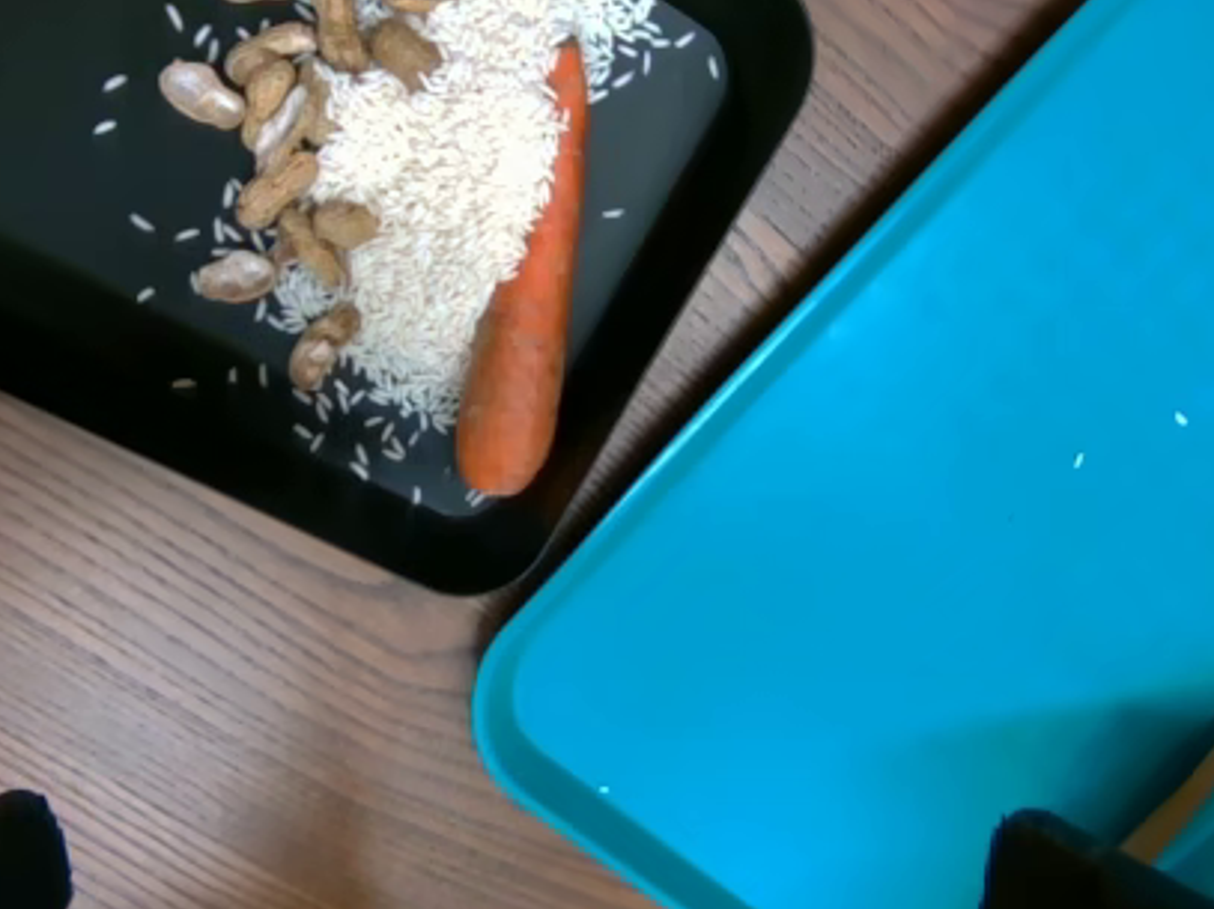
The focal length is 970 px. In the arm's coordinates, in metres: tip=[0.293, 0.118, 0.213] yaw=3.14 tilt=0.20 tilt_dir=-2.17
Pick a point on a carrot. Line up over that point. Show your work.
Carrot: at (514, 377)
Where the gripper would land: (449, 419)
Error right in the picture ~ 0.018 m
Error up in the picture ~ 0.014 m
Picture right, in the arm's axes = (cos(yaw), sin(yaw)) = (cos(3.14), sin(3.14)) = (-1.000, 0.002)
Picture up, in the arm's axes = (-sin(yaw), cos(yaw)) = (-0.002, -1.000)
Move = error right * picture right + error up * picture up = 0.018 * (-1.000, 0.002) + 0.014 * (-0.002, -1.000) = (-0.018, -0.014) m
Target = tip + move = (0.293, 0.118) + (-0.018, -0.014) = (0.275, 0.104) m
Length of the move = sqrt((-0.018)**2 + (-0.014)**2) = 0.023 m
Already lined up (within 0.02 m)? 0.023 >= 0.02, so no
